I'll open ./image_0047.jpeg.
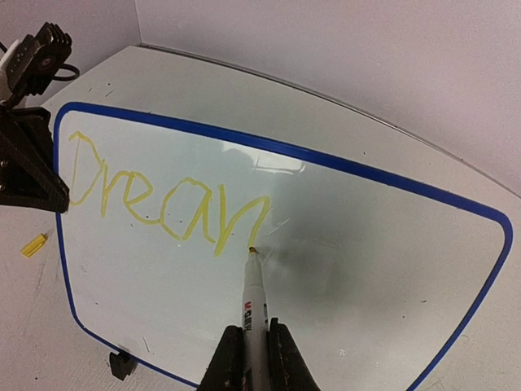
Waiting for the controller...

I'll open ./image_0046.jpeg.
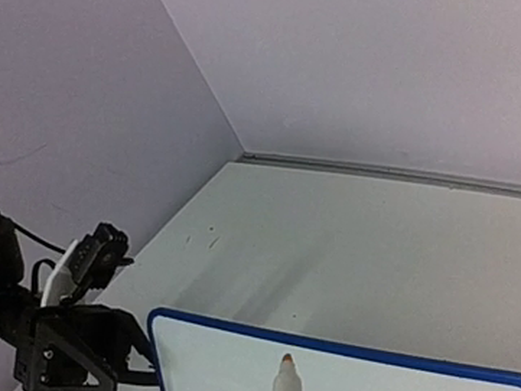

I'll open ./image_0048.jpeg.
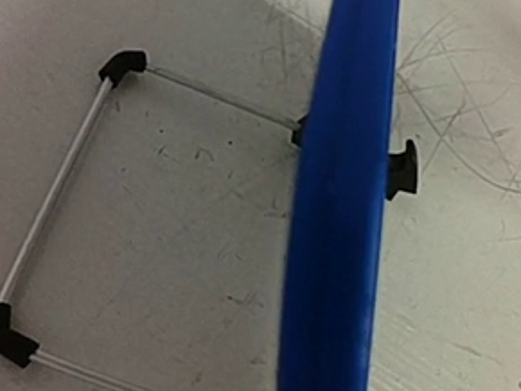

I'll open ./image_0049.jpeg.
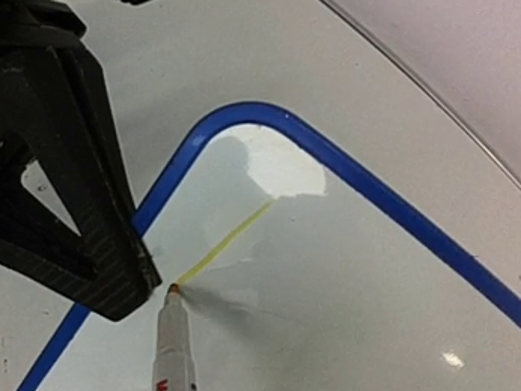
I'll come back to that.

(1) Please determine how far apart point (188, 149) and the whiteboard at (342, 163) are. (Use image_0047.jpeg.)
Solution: about 7.6 centimetres
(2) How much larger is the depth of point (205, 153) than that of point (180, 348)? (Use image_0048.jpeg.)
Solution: about 5.4 centimetres
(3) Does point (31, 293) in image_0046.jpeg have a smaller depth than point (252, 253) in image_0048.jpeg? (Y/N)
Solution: N
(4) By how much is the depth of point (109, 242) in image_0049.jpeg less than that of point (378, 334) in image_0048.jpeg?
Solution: 15.4 centimetres
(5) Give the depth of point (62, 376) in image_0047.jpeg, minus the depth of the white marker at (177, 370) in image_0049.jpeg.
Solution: 10.2 centimetres
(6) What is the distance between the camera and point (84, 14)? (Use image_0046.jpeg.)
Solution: about 75.8 centimetres
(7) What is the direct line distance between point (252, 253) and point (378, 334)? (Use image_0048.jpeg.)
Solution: about 7.3 centimetres
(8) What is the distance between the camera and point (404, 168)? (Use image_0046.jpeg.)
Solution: about 73.0 centimetres
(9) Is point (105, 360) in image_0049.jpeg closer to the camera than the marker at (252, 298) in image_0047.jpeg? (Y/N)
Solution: N
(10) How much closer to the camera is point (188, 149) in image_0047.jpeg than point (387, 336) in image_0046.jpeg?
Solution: 35.5 centimetres
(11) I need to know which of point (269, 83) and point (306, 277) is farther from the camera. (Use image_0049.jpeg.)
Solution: point (269, 83)
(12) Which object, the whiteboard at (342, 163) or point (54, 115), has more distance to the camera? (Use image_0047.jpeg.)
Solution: point (54, 115)
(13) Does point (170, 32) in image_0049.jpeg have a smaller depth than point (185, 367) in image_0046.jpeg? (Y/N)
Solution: N
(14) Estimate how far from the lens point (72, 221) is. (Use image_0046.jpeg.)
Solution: about 79.8 centimetres
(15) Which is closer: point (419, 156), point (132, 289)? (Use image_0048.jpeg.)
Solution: point (132, 289)
